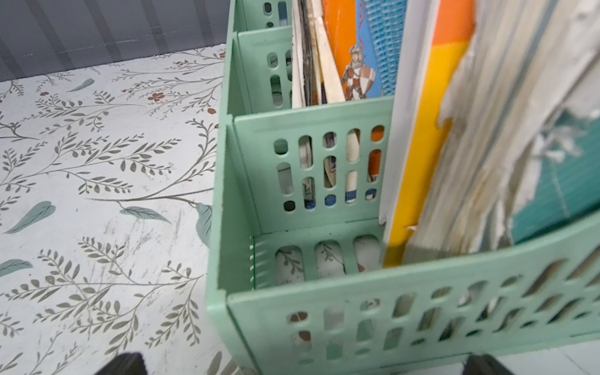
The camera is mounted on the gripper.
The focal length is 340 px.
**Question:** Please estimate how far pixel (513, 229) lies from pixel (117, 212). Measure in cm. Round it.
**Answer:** 25

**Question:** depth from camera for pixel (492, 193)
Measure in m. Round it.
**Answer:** 0.09

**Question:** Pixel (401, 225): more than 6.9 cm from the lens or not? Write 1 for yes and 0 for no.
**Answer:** 1

